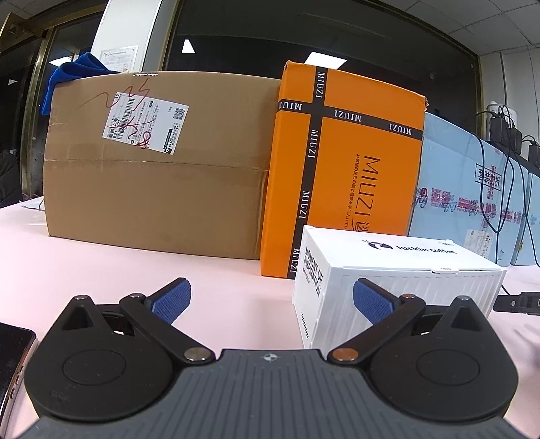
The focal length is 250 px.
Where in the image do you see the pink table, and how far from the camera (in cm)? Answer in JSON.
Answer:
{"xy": [101, 256], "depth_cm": 32.5}

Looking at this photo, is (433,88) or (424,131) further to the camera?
(433,88)

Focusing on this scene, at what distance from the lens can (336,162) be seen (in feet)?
1.004

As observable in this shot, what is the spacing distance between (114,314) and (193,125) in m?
0.310

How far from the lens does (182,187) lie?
0.355 meters

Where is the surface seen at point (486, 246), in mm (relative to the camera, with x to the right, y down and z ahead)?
(498, 60, 421)

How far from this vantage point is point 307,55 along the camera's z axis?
3.238m

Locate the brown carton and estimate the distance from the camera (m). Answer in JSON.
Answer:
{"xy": [155, 162], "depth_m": 0.339}

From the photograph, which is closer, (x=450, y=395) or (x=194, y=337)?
(x=450, y=395)

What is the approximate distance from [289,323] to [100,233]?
0.340 meters

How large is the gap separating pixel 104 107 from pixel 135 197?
15.9cm

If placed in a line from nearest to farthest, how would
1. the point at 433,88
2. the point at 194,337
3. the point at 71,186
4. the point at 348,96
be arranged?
the point at 194,337 → the point at 348,96 → the point at 71,186 → the point at 433,88

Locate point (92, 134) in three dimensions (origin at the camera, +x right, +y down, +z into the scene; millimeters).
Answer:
(-283, -137, 312)

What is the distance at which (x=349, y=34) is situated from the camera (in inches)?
98.98

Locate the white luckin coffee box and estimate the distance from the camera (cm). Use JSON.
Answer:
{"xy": [398, 270], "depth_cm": 16.9}

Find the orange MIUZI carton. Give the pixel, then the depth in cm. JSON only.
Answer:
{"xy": [347, 168], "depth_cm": 30.8}

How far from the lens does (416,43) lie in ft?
7.196

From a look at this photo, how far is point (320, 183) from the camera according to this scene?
1.027ft

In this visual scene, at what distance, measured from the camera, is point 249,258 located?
40.3 centimetres

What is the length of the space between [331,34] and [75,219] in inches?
140.56

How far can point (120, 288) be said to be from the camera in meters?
0.257
